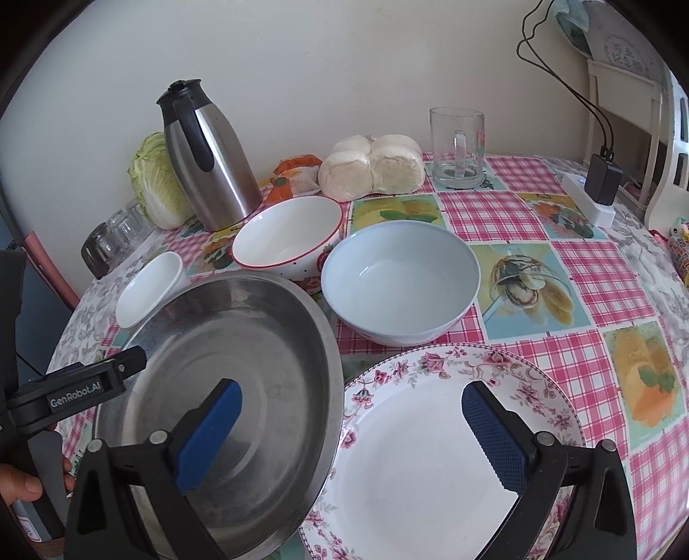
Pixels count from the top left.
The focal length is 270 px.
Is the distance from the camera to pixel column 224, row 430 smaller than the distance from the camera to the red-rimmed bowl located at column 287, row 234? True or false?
true
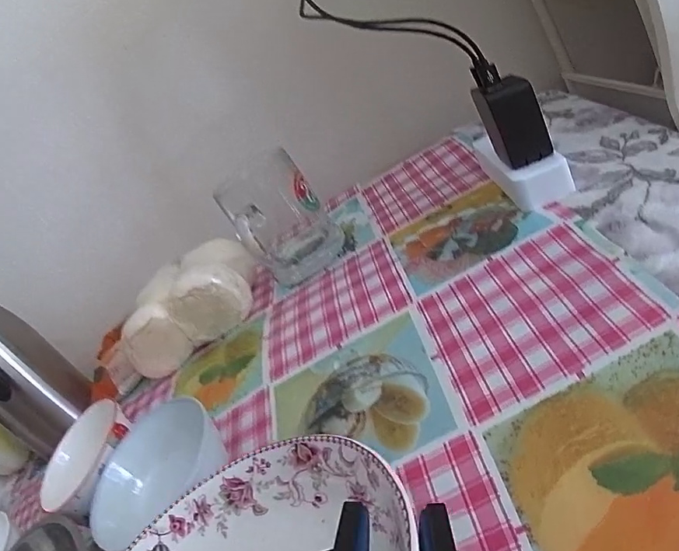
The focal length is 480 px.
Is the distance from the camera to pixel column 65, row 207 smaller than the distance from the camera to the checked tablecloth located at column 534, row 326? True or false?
false
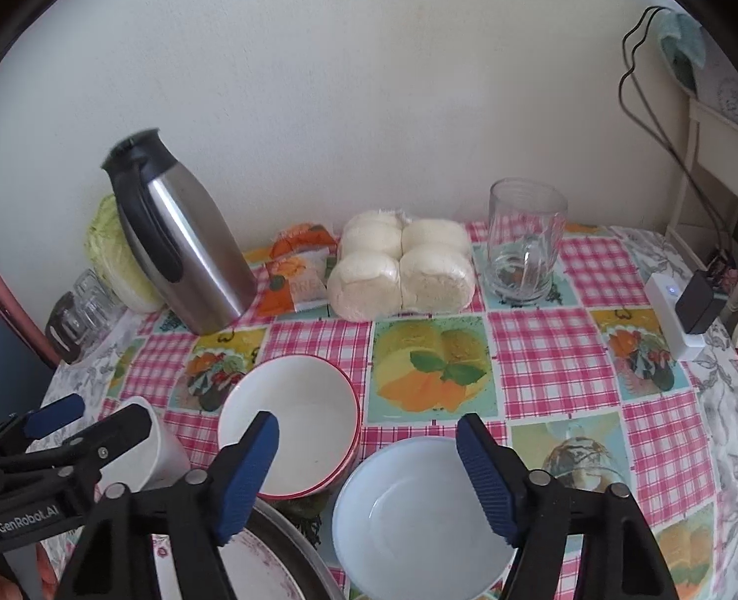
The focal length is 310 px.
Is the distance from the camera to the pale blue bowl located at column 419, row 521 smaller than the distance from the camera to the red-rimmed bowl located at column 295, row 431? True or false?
true
